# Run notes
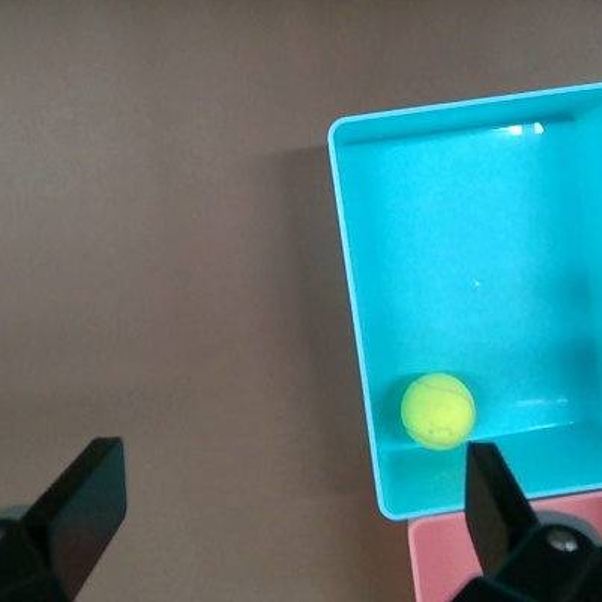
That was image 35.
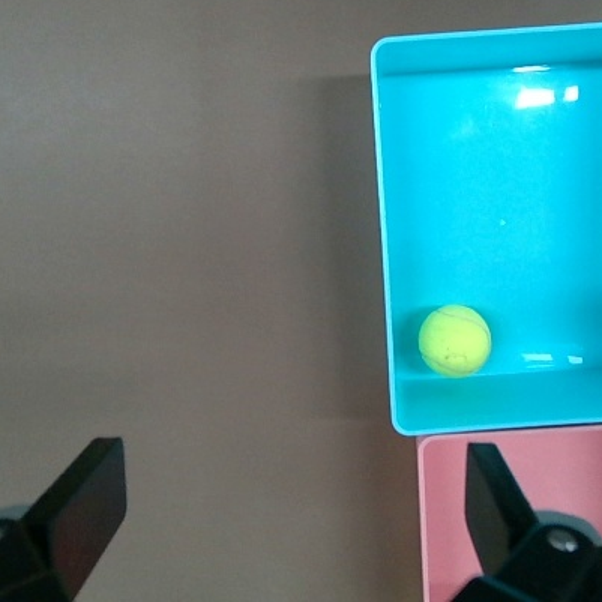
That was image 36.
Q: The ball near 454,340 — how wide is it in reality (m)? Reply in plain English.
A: The ball near 454,340 is roughly 0.065m across.
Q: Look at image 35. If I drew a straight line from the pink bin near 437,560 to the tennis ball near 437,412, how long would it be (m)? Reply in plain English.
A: The vector from the pink bin near 437,560 to the tennis ball near 437,412 has a length of 0.179m.
